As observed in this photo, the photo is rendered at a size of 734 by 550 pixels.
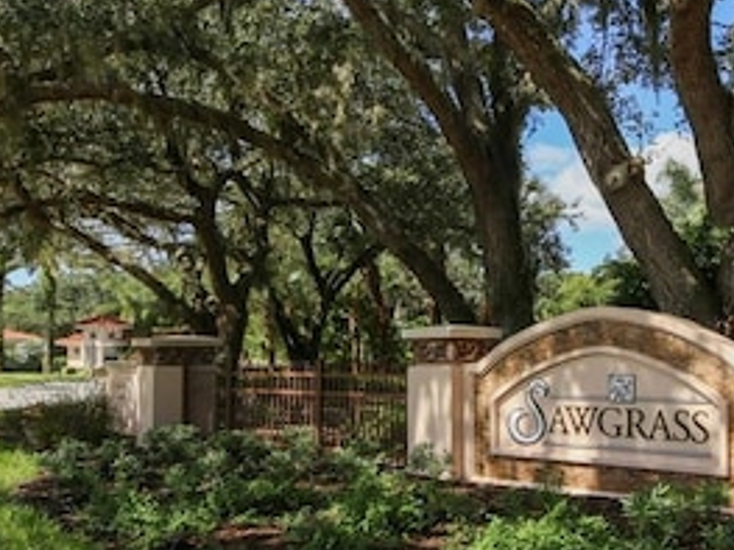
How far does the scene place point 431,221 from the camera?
17450 mm

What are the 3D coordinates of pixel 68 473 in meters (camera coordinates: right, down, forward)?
(-2.55, 1.68, 10.71)

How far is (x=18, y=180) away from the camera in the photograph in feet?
56.5

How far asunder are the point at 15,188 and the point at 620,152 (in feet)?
34.6

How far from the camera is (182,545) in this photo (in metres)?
7.91

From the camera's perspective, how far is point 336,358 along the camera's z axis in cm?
1954

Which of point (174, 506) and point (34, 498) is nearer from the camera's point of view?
point (174, 506)

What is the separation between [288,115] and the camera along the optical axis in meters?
14.7

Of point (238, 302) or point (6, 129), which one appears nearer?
point (6, 129)

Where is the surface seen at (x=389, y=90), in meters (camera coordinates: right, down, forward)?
(0.30, -2.49, 15.68)

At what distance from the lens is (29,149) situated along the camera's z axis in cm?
1614

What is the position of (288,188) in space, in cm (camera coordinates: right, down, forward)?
(-121, -138, 1854)

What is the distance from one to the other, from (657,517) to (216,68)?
348 inches

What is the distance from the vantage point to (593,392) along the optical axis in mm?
9323

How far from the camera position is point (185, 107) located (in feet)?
44.8

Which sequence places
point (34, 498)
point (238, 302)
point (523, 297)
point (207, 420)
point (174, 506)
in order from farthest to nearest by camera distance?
point (238, 302) > point (207, 420) > point (523, 297) > point (34, 498) > point (174, 506)

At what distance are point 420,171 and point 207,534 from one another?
10027 millimetres

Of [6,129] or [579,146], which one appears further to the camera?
[6,129]

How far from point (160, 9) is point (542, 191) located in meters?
12.7

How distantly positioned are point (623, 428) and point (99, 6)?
7360mm

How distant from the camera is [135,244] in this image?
22214 millimetres

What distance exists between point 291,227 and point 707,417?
1222cm

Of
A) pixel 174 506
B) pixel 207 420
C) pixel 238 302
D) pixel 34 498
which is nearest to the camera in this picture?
pixel 174 506
